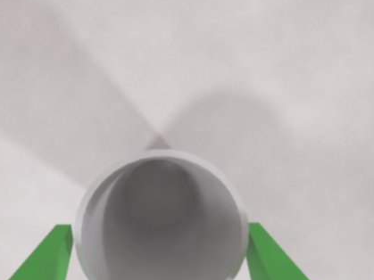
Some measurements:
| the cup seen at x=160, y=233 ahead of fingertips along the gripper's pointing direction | 5cm |
